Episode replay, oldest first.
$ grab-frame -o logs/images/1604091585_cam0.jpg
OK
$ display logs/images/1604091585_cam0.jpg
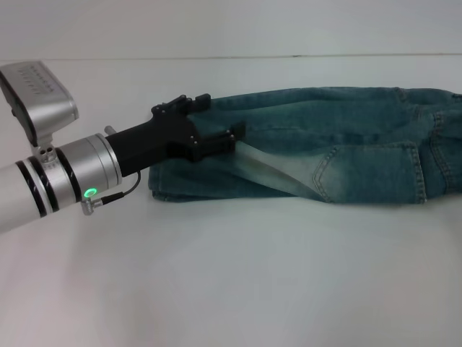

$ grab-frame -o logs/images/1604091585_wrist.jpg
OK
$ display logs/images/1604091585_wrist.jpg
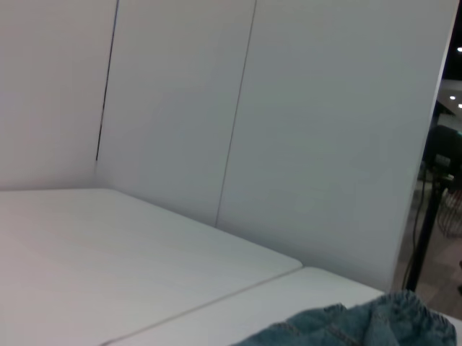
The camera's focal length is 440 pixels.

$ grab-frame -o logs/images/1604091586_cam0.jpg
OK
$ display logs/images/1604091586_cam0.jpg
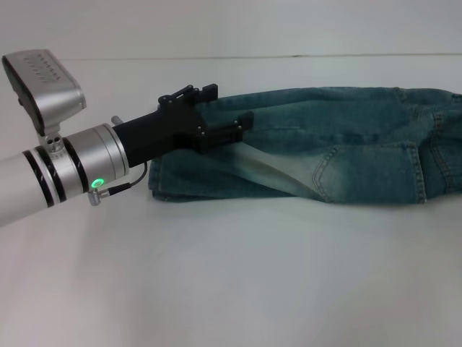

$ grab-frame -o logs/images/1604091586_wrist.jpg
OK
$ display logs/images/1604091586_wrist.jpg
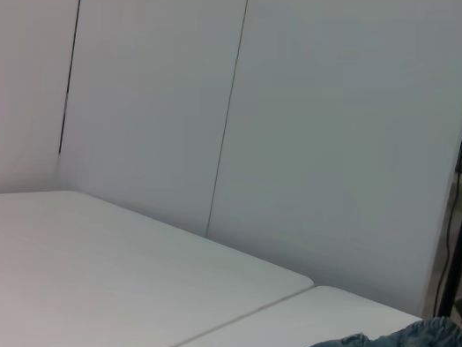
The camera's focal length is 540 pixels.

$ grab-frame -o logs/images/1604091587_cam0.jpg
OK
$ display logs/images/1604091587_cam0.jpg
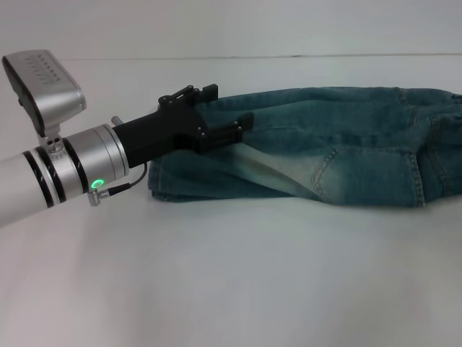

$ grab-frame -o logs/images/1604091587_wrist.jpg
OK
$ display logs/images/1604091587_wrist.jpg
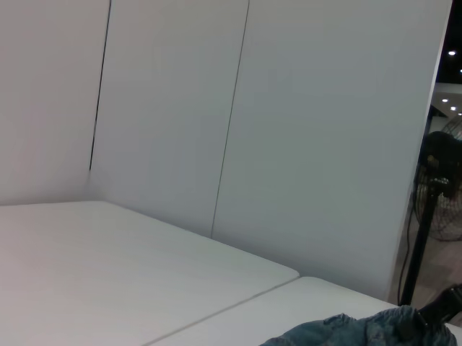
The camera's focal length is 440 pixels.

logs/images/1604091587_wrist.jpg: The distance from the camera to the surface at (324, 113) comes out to 0.855 m.
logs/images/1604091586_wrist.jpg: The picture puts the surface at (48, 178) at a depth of 1.158 m.
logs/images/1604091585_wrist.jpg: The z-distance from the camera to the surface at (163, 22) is 1.079 m.
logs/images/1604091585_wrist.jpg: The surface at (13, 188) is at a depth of 0.993 m.
